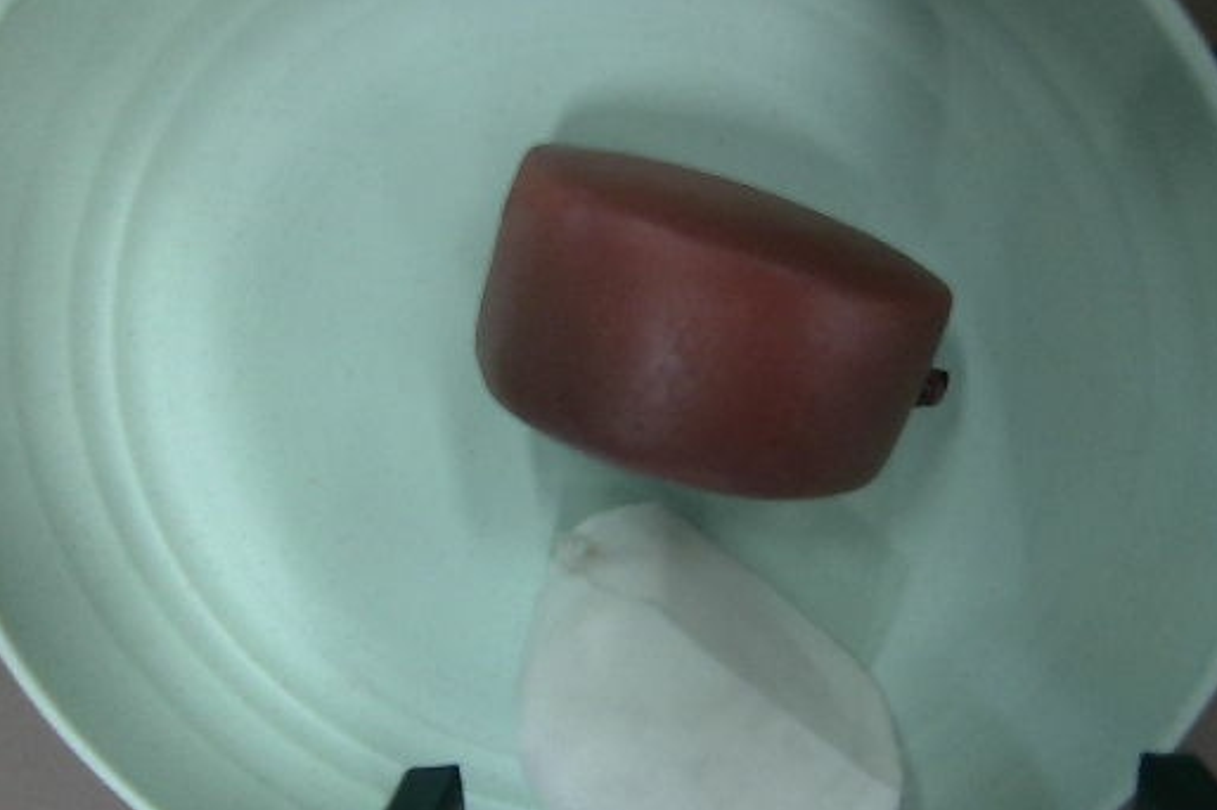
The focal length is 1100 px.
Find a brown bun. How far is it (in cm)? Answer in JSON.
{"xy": [702, 323], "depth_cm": 12.9}
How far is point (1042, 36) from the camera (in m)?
0.144
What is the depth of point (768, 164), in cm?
16.1
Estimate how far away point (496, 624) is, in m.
0.190
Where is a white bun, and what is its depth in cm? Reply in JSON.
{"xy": [706, 751], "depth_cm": 16.5}
